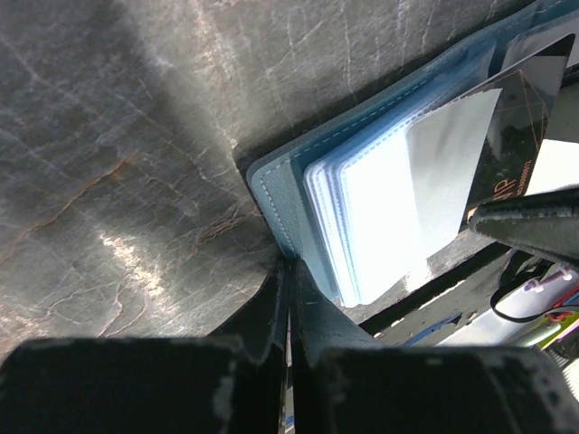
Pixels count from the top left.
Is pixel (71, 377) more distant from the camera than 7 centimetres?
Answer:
No.
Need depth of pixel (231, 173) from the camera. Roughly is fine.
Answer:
11 centimetres.
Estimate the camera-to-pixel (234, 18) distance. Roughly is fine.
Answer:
8 centimetres.
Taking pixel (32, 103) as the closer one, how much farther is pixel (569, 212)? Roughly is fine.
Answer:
3 centimetres.
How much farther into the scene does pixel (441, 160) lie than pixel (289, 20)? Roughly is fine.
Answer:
5 centimetres.
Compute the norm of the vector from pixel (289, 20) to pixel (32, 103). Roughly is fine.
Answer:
5 centimetres.
